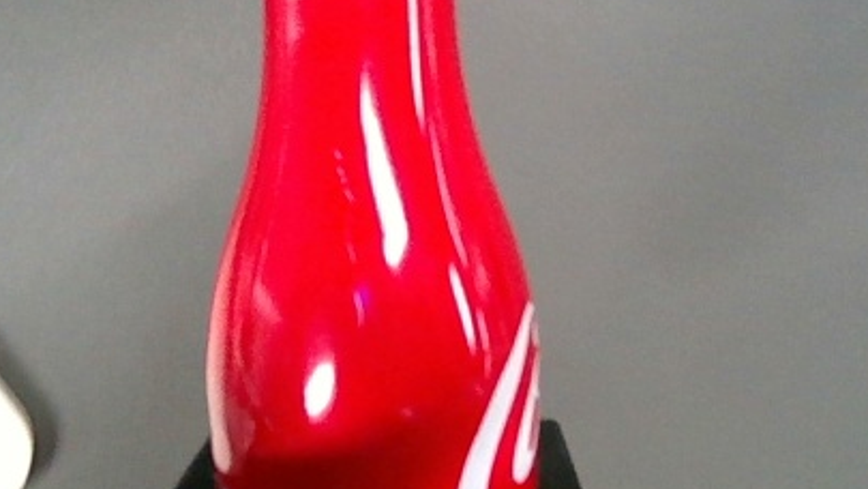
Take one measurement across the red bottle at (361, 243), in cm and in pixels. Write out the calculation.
Physical span ~ 4.0 cm
Endpoints: (228, 243), (515, 243)
Apparent span = 515 - 228 = 287 px
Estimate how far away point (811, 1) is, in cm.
41.9
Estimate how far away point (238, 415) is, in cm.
11.2
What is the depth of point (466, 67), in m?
0.404
